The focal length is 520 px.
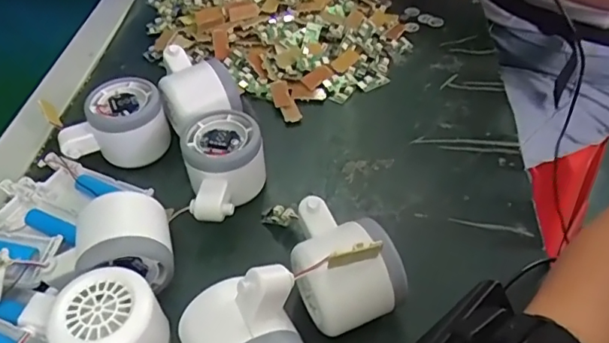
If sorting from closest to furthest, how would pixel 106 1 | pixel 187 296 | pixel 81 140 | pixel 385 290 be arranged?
pixel 385 290 < pixel 187 296 < pixel 81 140 < pixel 106 1

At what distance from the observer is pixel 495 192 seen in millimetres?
400

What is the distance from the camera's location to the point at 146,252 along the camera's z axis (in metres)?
0.33

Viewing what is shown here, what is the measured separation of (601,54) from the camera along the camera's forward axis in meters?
0.70

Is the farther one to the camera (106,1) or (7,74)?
(7,74)

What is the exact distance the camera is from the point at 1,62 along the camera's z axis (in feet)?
2.38

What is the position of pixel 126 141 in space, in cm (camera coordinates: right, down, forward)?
(-14.2, -2.4, 41.8)

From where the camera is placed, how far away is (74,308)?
29.1cm

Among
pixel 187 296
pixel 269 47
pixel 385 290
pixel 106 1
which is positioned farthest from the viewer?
pixel 106 1

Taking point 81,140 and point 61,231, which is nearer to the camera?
point 61,231

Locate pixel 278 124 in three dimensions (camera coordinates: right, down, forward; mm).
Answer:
(-23, -42, 466)

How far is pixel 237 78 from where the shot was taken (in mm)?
506

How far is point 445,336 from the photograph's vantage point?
0.946 ft

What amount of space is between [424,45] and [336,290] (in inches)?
12.93

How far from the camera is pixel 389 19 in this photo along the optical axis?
56.0 cm

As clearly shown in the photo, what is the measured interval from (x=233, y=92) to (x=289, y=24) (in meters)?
0.14

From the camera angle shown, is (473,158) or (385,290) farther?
(473,158)

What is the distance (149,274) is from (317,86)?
0.24 m

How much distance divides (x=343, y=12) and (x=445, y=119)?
0.579 feet

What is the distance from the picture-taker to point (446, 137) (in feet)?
1.45

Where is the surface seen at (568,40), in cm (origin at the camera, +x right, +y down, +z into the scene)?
(35.5, -17.5, 70.5)

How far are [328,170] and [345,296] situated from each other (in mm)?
148

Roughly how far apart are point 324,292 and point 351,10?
357 millimetres
